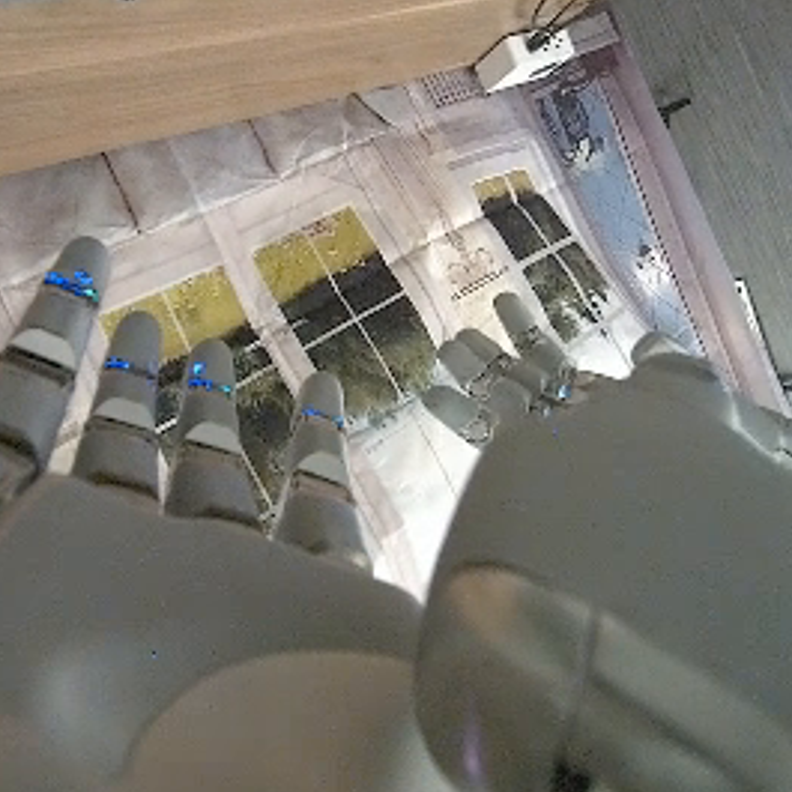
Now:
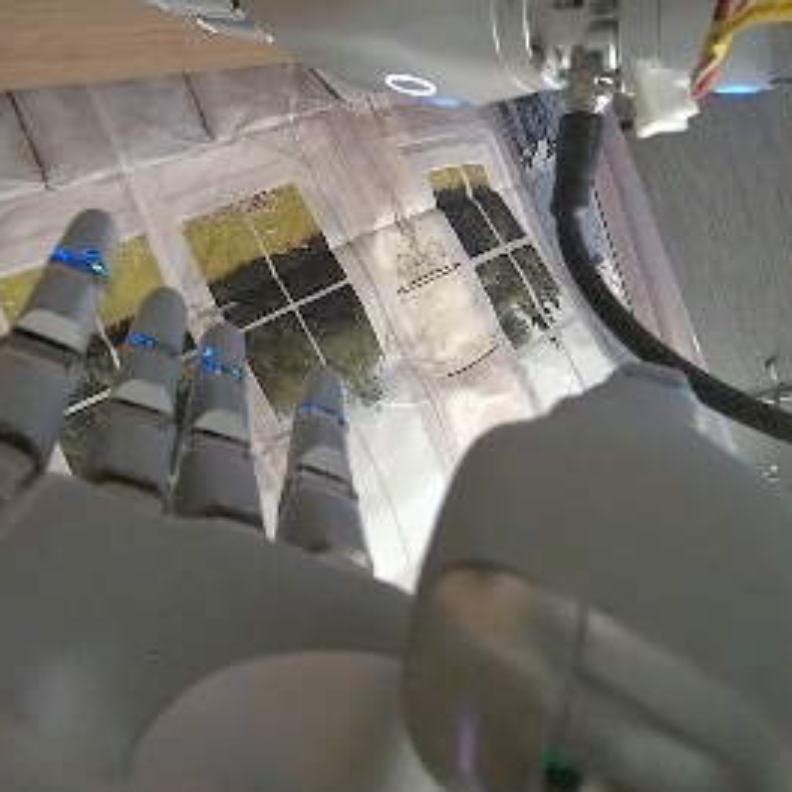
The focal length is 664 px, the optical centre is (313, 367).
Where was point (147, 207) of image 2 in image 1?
[223, 241]
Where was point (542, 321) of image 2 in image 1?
[590, 315]
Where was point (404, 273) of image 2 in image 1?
[456, 281]
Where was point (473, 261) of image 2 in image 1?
[521, 264]
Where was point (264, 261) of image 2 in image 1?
[327, 280]
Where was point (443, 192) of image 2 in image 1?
[489, 201]
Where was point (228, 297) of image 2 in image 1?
[297, 315]
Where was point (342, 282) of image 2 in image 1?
[398, 294]
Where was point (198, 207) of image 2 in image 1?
[267, 237]
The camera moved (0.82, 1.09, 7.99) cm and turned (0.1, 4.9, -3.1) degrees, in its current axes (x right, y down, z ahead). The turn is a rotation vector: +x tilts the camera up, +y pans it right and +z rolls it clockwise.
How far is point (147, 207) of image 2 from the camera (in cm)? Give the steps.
Same point in image 1: (223, 241)
Lens distortion: small, but non-square pixels can throw off triangulation
Depth: about 68.2 cm
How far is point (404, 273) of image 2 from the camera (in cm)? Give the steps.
Same point in image 1: (456, 281)
Lens distortion: small
Without the rotation = (456, 281) rotated by (-0.1, -4.9, 3.1) degrees = (402, 290)
Shift in y = 290 - 273 = 17 px
Pixels from centre = 290 - 367 = -77 px
Depth = (focal length * move down - pixels from centre * move ahead) / shift = (664 * 1.09 - (-77) * 7.99) / 17 = (723.76 - (-615.23)) / 17 = 1338.99 / 17 = 78.8 cm
